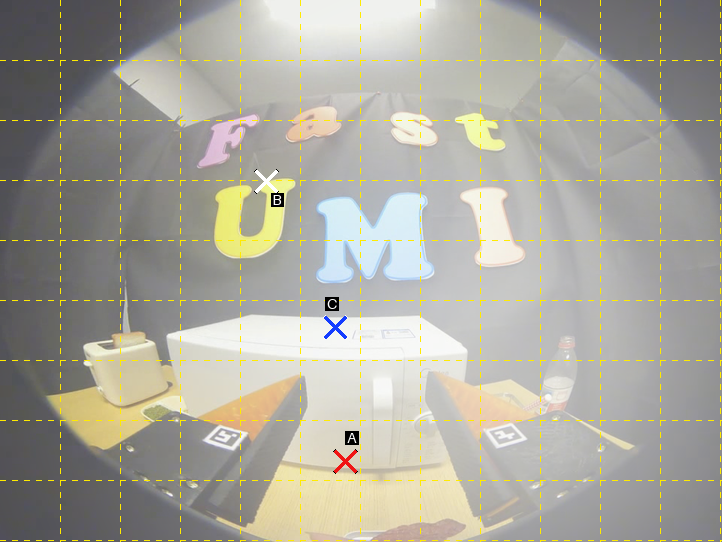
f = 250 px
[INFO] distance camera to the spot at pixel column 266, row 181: 78.2 centimeters
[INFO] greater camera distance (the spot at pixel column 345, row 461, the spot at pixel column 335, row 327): the spot at pixel column 335, row 327
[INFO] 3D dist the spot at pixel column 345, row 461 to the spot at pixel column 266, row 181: 91.5 centimeters
